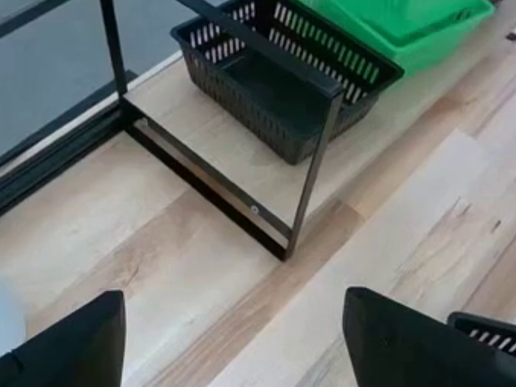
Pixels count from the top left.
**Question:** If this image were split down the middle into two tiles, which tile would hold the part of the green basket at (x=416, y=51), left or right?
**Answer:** Right

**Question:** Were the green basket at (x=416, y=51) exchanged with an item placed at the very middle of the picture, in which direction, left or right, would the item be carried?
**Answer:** Right

